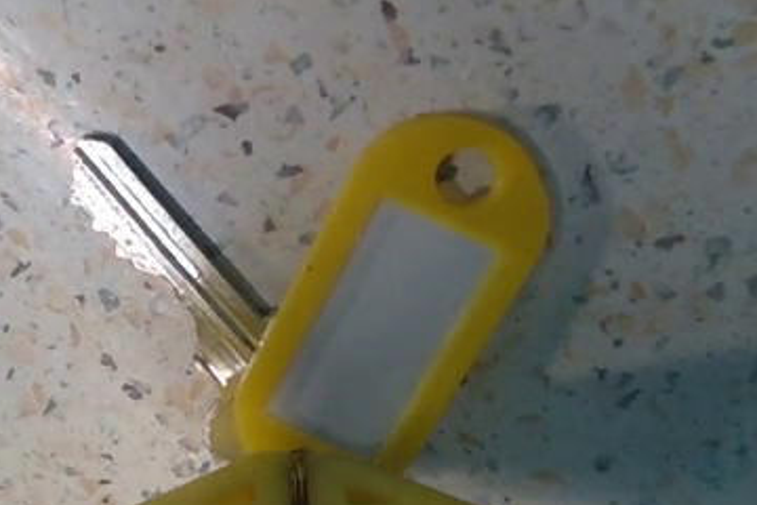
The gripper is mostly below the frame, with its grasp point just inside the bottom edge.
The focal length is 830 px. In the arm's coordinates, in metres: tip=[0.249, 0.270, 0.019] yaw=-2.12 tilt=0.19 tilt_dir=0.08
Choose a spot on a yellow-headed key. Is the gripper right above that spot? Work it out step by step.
Yellow-headed key: at (396, 299)
Spot straight below the gripper: (308, 451)
Error right in the picture ≈ 0.010 m
Error up in the picture ≈ 0.022 m
Picture right, in the arm's axes = (cos(yaw), sin(yaw)) = (cos(-2.12), sin(-2.12)) = (-0.522, -0.853)
Picture up, in the arm's axes = (-sin(yaw), cos(yaw)) = (0.853, -0.522)
Move = error right × picture right + error up × picture up = 0.010 × (-0.522, -0.853) + 0.022 × (0.853, -0.522) = (0.014, -0.020) m
Goal = tip + move = (0.249, 0.270) + (0.014, -0.020) = (0.263, 0.250) m
Length of the move = √(0.014² + (-0.020)²) = 0.024 m
Lined up (within 0.02 m)? 0.024 ≥ 0.02, so no
